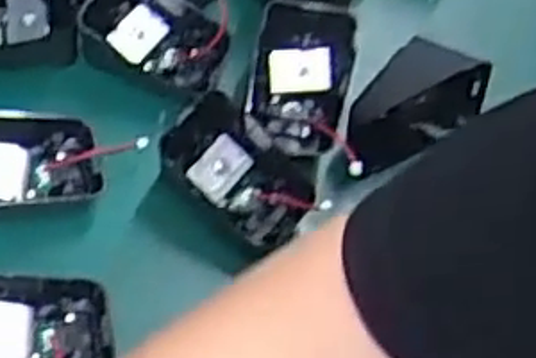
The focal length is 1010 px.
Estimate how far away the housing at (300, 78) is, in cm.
46.7
